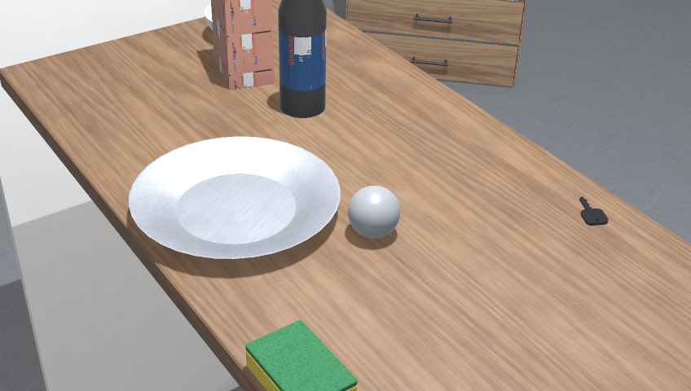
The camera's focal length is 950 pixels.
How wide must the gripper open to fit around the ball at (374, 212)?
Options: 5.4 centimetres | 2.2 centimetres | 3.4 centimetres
5.4 centimetres
